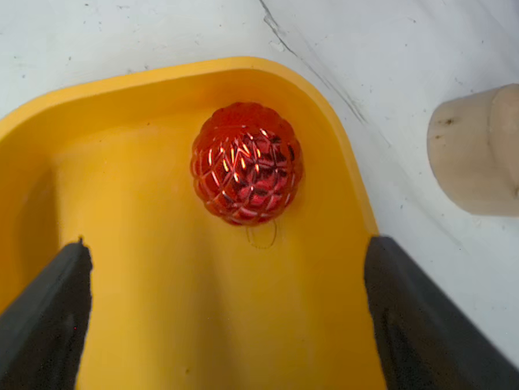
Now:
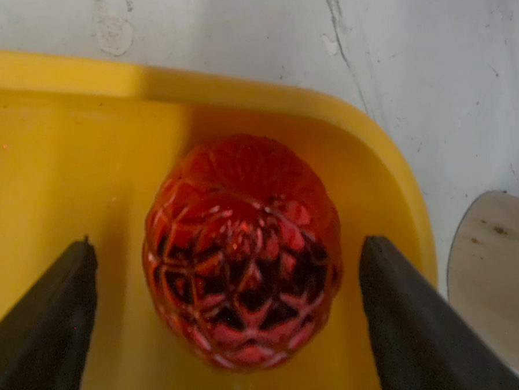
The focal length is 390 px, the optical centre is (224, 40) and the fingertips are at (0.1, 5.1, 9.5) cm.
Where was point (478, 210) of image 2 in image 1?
[436, 117]
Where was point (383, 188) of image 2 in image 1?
[304, 101]
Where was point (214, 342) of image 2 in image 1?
[235, 199]
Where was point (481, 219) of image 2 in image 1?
[438, 121]
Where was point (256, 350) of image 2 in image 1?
[258, 197]
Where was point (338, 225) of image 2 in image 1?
[290, 127]
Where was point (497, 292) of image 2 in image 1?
[460, 162]
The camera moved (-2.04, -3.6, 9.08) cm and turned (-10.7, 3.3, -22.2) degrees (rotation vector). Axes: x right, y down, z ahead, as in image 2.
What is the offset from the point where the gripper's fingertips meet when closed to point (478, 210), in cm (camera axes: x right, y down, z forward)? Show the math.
Same point in image 1: (436, 117)
Lens distortion: small
Without the rotation = (436, 117) rotated by (10.7, -3.3, 22.2) degrees = (373, 109)
Disparity in x = 373 - 478 = -105 px
Pixels from centre = 373 - 224 = 149 px
Depth = (focal length * move right - pixels from centre * move ahead) / disparity = (390 * (-2.04) - 149 * 9.08) / (-105) = (-795.6 - 1352.92) / (-105) = -2148.52 / (-105) = 20.5 cm
Right of the camera ~ 13.4 cm
Down from the camera ~ 8.4 cm
From the fingertips = (right, down, depth) - fingertips = (13.4, 8.4, 20.5) - (0.1, 5.1, 9.5) = (13.3, 3.3, 11.0) cm
Between the fingers? no
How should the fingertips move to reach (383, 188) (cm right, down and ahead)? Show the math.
Same point in image 1: (304, 101)
Lens distortion: small
Without the rotation = (304, 101) rotated by (10.7, -3.3, 22.2) degrees = (266, 50)
Disparity in y = 50 - 188 = -138 px
Pixels from centre = 50 - 40 = 10 px
Depth = (focal length * move down - pixels from centre * move ahead) / disparity = (390 * (-3.6) - 10 * 9.08) / (-138) = (-1404 - 90.8) / (-138) = -1494.8 / (-138) = 10.8 cm
Right of the camera ~ 4.4 cm
Down from the camera ~ 3.8 cm
From the fingertips = (right, down, depth) - fingertips = (4.4, 3.8, 10.8) - (0.1, 5.1, 9.5) = (4.3, -1.3, 1.3) cm
Between the fingers? no
